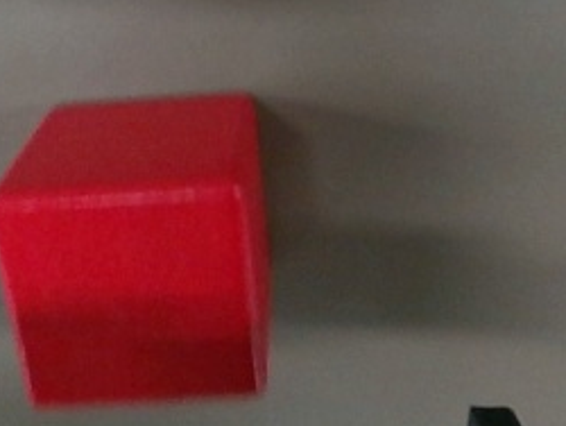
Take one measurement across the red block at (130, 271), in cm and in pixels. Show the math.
Actual size: about 6.5 cm
Opposite edges: (119, 103), (140, 399)
Size in the image = sqrt((140 - 119)^2 + (399 - 103)^2) = 297 px
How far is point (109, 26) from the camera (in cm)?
20.1
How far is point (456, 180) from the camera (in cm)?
21.3
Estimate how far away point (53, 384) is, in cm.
17.7
